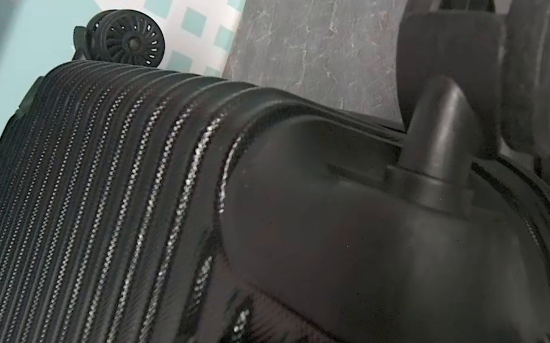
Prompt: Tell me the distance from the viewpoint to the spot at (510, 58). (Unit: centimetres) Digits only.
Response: 7.9

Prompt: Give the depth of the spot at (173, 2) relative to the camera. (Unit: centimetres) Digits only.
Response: 56.7

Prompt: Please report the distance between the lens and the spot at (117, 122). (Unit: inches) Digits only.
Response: 6.6

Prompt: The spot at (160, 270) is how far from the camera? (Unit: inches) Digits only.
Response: 5.0

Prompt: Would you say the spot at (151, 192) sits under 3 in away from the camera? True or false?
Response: False

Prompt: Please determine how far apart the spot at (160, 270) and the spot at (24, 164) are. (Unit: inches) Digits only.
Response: 4.7

